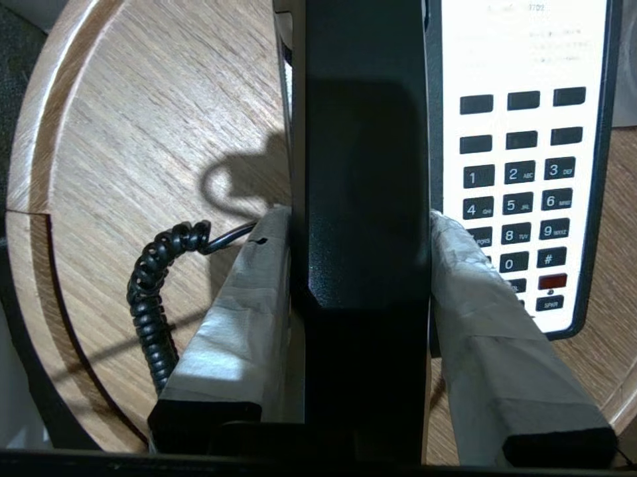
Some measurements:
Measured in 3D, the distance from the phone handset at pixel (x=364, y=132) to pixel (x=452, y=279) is 0.038 m.
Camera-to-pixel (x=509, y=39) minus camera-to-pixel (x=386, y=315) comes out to 0.091 m.
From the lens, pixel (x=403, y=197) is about 0.098 m away.
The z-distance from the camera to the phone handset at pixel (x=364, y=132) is 0.099 m.
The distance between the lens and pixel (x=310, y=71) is 0.100 m.
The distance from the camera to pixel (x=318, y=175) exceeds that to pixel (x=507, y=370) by 0.031 m.
